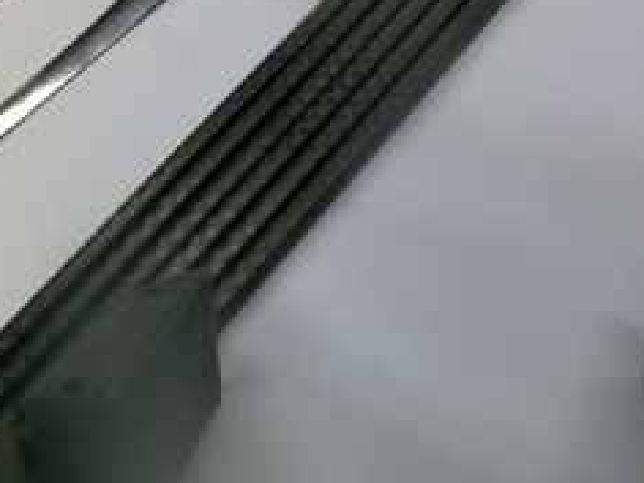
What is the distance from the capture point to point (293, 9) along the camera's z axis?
0.519ft

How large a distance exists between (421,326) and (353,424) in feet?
0.073

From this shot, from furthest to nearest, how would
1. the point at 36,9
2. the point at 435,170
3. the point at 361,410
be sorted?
the point at 36,9 → the point at 435,170 → the point at 361,410

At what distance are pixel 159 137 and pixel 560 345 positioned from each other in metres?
0.097

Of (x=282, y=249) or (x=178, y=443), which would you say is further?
(x=282, y=249)

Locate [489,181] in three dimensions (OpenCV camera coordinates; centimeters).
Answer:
(3.6, -1.3, 12.5)

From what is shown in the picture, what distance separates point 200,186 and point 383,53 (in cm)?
5.4

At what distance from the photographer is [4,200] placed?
135 millimetres

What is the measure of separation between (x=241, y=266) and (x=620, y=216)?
78 mm

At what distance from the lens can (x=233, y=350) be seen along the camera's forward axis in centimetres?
11.2

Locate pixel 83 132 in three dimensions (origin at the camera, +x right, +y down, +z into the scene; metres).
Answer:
(-0.054, -0.025, 0.143)

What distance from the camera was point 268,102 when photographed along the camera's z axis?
137mm

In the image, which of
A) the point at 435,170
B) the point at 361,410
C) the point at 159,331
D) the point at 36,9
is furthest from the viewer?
the point at 36,9

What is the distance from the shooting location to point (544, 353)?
0.344ft

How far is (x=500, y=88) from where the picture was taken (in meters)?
0.138

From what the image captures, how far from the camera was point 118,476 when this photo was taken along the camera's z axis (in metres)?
0.065

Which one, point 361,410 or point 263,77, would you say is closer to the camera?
point 361,410

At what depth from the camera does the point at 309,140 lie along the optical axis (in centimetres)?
13.1

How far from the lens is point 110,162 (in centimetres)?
13.7

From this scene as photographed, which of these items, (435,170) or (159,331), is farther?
(435,170)

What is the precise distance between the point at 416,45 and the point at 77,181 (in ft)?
0.272

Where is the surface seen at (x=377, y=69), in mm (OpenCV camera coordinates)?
(13, -40, 139)
